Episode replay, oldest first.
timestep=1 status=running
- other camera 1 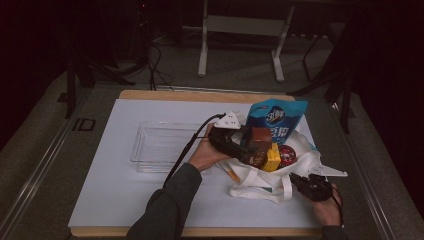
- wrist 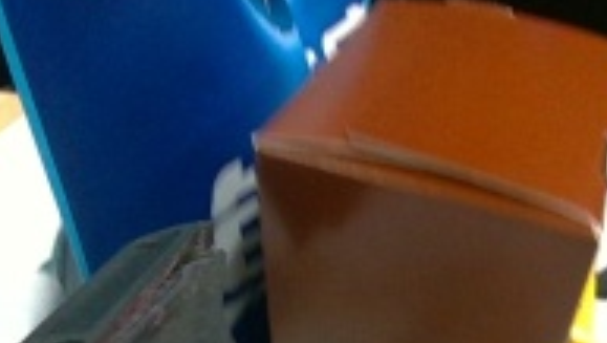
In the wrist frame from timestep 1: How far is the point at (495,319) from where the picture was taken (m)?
0.107 metres.
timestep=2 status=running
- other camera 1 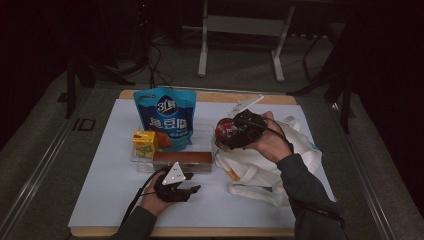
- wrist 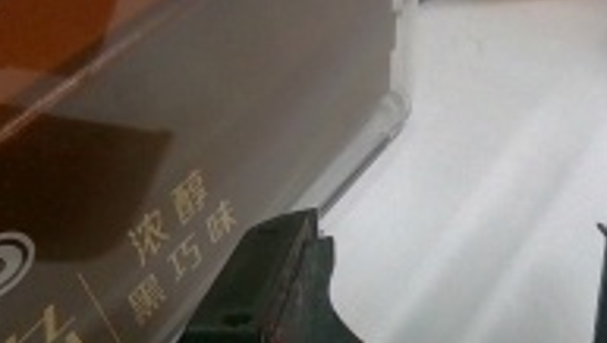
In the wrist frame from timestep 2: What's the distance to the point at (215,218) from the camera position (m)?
0.114 metres.
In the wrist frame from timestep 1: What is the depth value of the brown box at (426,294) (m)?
0.110 metres.
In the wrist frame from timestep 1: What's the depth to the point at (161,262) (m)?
0.082 metres.
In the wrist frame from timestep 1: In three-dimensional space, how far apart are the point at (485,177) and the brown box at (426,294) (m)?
0.023 metres.
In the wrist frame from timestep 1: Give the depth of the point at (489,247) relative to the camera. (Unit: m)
0.100 metres.
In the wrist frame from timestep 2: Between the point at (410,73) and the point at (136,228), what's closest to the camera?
The point at (136,228).
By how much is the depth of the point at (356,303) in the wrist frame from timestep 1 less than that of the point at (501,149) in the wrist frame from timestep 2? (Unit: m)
0.037 metres.
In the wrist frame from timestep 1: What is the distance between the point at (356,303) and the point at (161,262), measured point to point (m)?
0.045 metres.
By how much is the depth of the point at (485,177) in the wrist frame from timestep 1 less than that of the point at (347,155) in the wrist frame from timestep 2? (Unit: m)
0.046 metres.
